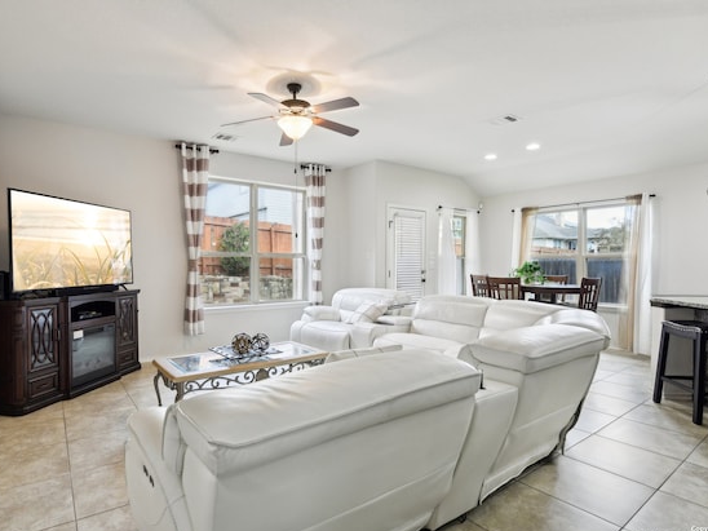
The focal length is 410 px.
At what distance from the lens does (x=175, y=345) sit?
188 inches

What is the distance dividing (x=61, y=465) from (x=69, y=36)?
2621 mm

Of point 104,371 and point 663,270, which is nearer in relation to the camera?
point 104,371

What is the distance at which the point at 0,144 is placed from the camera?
3729mm

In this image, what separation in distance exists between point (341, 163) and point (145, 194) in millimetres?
2682

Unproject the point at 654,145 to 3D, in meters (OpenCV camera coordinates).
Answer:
(3.54, -1.42, 5.04)

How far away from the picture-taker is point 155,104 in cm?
359

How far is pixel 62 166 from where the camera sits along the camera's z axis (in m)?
4.04

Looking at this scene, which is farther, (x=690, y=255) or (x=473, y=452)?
(x=690, y=255)

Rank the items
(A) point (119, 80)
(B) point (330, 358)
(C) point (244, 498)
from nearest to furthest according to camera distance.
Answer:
(C) point (244, 498) → (B) point (330, 358) → (A) point (119, 80)

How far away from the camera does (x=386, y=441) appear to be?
1.22 m

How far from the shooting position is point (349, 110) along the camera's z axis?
3.88m

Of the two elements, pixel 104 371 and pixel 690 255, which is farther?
pixel 690 255

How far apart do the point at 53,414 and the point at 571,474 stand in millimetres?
3588

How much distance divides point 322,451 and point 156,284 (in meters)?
4.21

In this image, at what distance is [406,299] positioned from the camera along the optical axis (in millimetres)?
4889

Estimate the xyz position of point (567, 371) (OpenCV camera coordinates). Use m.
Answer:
(1.00, 0.50, 1.99)

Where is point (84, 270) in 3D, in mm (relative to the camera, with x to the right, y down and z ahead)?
(-2476, 47, 3625)

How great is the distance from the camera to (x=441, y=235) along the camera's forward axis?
21.9 feet

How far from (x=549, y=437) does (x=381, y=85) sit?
9.03ft

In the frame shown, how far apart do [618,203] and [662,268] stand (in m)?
1.06

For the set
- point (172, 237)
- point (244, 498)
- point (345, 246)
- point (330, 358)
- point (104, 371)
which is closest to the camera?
point (244, 498)

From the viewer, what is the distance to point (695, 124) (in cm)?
438
